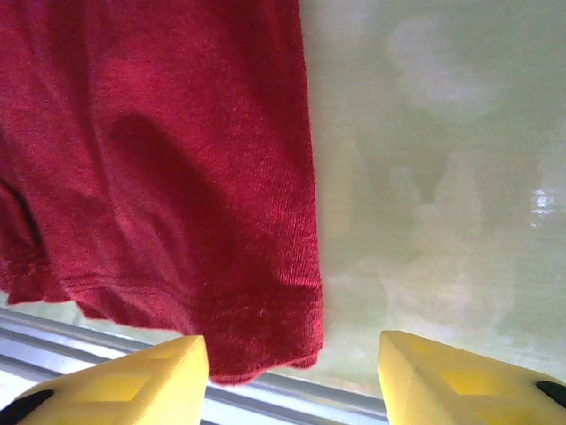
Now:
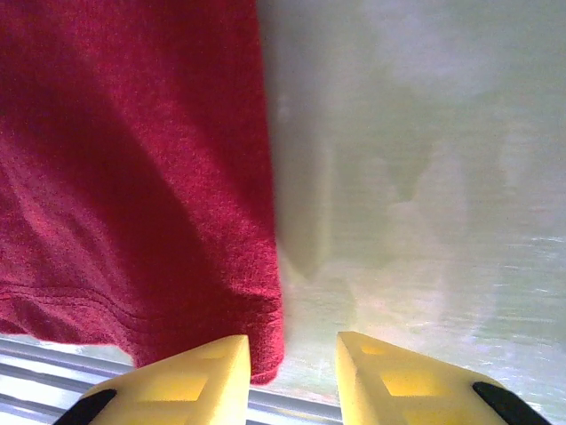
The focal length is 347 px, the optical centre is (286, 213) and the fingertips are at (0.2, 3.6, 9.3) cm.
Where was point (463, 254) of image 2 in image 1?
[481, 251]
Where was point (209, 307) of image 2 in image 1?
[260, 295]
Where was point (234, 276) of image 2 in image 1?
[282, 268]
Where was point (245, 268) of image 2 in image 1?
[292, 261]
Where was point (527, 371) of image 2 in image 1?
[550, 363]
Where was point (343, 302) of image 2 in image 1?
[376, 294]
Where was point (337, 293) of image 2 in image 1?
[370, 286]
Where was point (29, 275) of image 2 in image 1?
[114, 267]
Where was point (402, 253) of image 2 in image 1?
[427, 250]
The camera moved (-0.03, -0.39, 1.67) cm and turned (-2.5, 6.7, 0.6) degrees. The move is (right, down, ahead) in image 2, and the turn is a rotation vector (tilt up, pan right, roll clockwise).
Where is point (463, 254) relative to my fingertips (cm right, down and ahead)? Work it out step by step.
In image 1: (481, 251)
Lens distortion: small
With the camera's turn undone = (481, 251) rotated by (2.5, -6.7, -0.6) degrees = (430, 232)
Shift in x = 430 − 463 = -33 px
Pixels from centre = 430 − 286 = 144 px
Depth = (focal length × move right − pixels from centre × move ahead) / shift = (347 × (-0.03) − 144 × 1.67) / (-33) = (-10.41 − 240.48) / (-33) = -250.89 / (-33) = 7.6 cm
Right of the camera = (x − centre x) × depth / focal length = (463 − 286) × 7.6 / 347 = 3.9 cm
Down from the camera = (y − centre y) × depth / focal length = (254 − 213) × 7.6 / 347 = 0.9 cm
Offset = (right, down, depth) − fingertips = (3.9, 0.9, 7.6) − (0.2, 3.6, 9.3) = (3.7, -2.7, -1.7) cm
Between the fingers? no
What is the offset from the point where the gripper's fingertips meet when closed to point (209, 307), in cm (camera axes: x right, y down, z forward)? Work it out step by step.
In image 1: (260, 295)
Lens distortion: small
With the camera's turn undone = (260, 295) rotated by (2.5, -6.7, -0.6) degrees = (220, 281)
Shift in y = 281 − 307 = -26 px
Pixels from centre = 281 − 213 = 68 px
Depth = (focal length × move down − pixels from centre × move ahead) / shift = (347 × (-0.39) − 68 × 1.67) / (-26) = (-135.33 − 113.56) / (-26) = -248.89 / (-26) = 9.6 cm
Right of the camera = (x − centre x) × depth / focal length = (209 − 286) × 9.6 / 347 = -2.1 cm
Down from the camera = (y − centre y) × depth / focal length = (307 − 213) × 9.6 / 347 = 2.6 cm
Offset = (right, down, depth) − fingertips = (-2.1, 2.6, 9.6) − (0.2, 3.6, 9.3) = (-2.3, -1.0, 0.3) cm
Between the fingers? maybe
